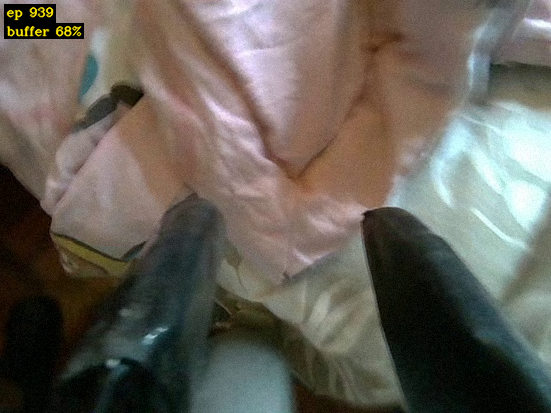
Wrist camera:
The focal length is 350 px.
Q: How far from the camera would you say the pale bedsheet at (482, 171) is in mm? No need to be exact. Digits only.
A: 220
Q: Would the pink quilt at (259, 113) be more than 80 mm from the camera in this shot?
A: Yep
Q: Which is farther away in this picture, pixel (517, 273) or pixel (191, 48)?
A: pixel (517, 273)
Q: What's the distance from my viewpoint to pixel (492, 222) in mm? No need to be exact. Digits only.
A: 212
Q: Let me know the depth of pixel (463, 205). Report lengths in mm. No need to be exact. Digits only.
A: 214
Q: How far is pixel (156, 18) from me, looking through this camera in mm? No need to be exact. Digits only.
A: 149
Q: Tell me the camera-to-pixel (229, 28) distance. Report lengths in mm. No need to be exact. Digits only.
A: 146
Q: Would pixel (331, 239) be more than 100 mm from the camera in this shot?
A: Yep
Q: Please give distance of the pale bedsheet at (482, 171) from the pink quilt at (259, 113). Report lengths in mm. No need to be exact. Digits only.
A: 156
